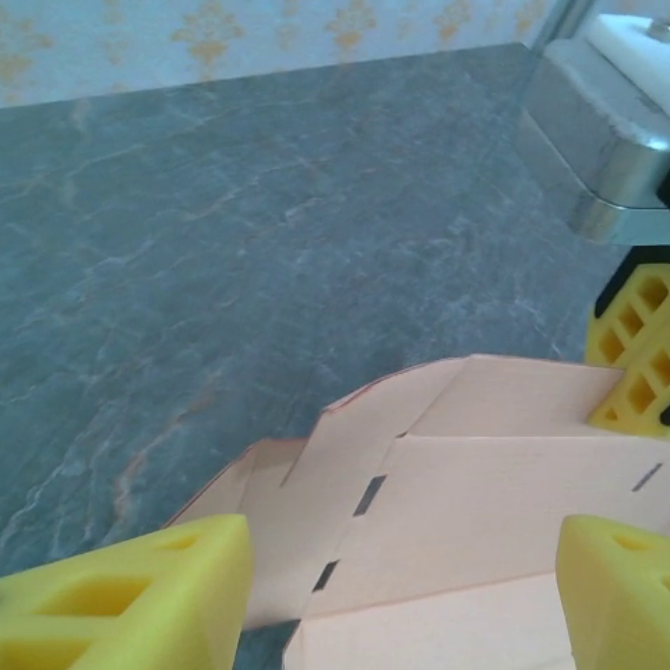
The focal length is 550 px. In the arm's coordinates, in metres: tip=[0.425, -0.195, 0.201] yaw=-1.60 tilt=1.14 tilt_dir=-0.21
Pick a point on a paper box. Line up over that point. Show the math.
Paper box: pixel (487, 489)
Spot straight below the gripper: (250, 669)
Error right in the picture ≈ 0.064 m
Error up in the picture ≈ 0.049 m
Picture right, in the arm's axes = (cos(yaw), sin(yaw)) = (cos(-1.60), sin(-1.60)) = (-0.029, -1.000)
Picture up, in the arm's axes = (-sin(yaw), cos(yaw)) = (1.000, -0.029)
Move = error right × picture right + error up × picture up = 0.064 × (-0.029, -1.000) + 0.049 × (1.000, -0.029) = (0.047, -0.065) m
Goal = tip + move = (0.425, -0.195) + (0.047, -0.065) = (0.472, -0.260) m
Distance to move = √(0.047² + (-0.065)²) = 0.080 m
Already lined up (within 0.02 m)? 0.080 ≥ 0.02, so no
